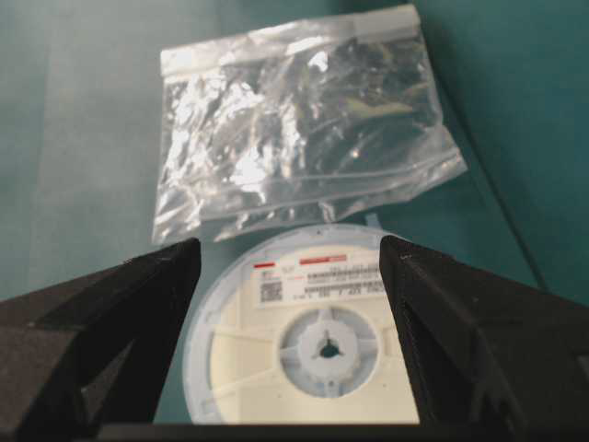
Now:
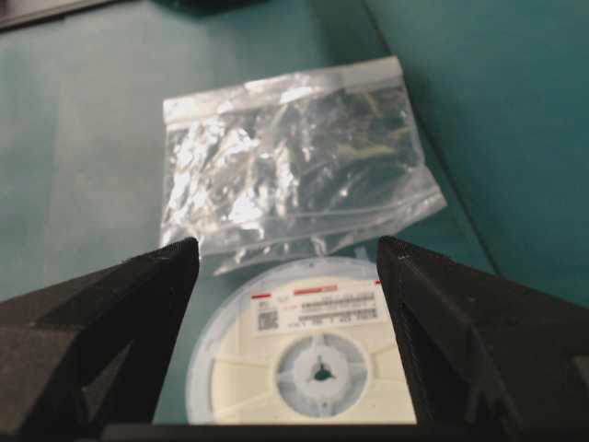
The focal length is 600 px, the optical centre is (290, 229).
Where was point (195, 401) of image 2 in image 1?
[193, 378]
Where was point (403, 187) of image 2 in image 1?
[419, 149]
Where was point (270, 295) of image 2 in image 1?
[274, 264]
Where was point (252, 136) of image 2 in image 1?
[256, 91]
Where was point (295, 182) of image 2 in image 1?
[302, 142]
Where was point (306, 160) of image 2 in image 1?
[314, 118]
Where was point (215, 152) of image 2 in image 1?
[216, 108]
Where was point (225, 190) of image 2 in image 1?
[226, 149]
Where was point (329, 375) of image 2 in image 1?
[337, 351]
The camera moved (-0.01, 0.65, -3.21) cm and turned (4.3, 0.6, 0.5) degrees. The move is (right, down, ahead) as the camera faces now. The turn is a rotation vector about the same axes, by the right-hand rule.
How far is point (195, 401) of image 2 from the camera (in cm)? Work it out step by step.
Same point in image 1: (193, 378)
Lens distortion: small
Without the rotation = (193, 378) rotated by (-4.3, -0.6, -0.5) degrees = (186, 428)
Shift in y = 428 − 401 = 27 px
Pixels from centre = 428 − 229 = 199 px
Depth = (focal length × move down − pixels from centre × move ahead) / shift = (600 × 0.65 − 199 × (-3.21)) / 27 = (390 − (-638.79)) / 27 = 1028.79 / 27 = 38.1 cm
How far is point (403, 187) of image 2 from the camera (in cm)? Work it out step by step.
Same point in image 1: (419, 149)
Lens distortion: small
Without the rotation = (419, 149) rotated by (-4.3, -0.6, -0.5) degrees = (411, 194)
Shift in x = 411 − 403 = 8 px, too small to triangulate
Estimated depth ≈ 46.9 cm
